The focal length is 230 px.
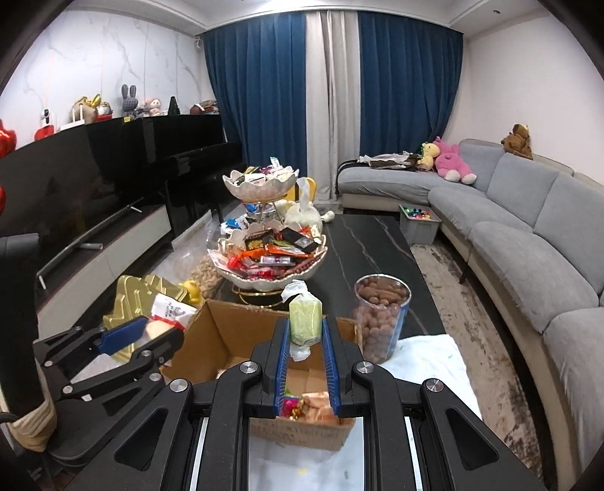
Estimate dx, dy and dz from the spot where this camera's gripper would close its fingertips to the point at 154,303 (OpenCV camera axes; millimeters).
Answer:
(-136, 3, 45)

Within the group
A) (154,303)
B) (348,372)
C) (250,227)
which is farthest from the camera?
(250,227)

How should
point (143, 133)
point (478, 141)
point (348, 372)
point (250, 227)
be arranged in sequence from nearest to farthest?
point (348, 372) < point (250, 227) < point (143, 133) < point (478, 141)

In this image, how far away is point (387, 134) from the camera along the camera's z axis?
7.183 feet

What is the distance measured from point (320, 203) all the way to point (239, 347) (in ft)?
7.318

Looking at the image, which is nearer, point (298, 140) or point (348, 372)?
point (348, 372)

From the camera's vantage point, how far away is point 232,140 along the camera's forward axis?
244.1 cm

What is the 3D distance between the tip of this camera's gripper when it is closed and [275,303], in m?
0.440

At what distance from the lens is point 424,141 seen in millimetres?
2139

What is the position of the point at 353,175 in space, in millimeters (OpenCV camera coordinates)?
(390, -698, 1800)

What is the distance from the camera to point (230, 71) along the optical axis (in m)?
1.932

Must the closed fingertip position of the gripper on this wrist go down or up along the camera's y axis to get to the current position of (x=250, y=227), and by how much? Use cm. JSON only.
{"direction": "up", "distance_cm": 13.2}

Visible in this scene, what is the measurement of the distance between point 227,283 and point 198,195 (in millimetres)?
1642

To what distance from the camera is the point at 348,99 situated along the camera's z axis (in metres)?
2.053

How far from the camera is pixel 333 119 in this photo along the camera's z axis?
7.010ft

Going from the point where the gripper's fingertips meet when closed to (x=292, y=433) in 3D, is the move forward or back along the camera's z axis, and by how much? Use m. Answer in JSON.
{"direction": "forward", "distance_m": 0.082}

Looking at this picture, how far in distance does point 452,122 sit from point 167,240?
320.1 centimetres

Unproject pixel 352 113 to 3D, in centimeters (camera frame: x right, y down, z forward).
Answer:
(51.0, -160.1, 214.1)

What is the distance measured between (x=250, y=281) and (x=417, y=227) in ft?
4.701

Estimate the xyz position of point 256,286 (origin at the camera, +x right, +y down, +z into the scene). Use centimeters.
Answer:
(-10.1, 5.5, 47.4)

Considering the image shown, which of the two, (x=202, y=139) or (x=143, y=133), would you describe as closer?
(x=143, y=133)

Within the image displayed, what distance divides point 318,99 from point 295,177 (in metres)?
2.088

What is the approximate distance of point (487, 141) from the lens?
1664 mm

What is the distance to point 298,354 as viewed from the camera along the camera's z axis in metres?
0.115

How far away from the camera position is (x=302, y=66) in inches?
72.31

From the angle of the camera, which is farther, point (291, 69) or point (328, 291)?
point (291, 69)

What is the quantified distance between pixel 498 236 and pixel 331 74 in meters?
2.223
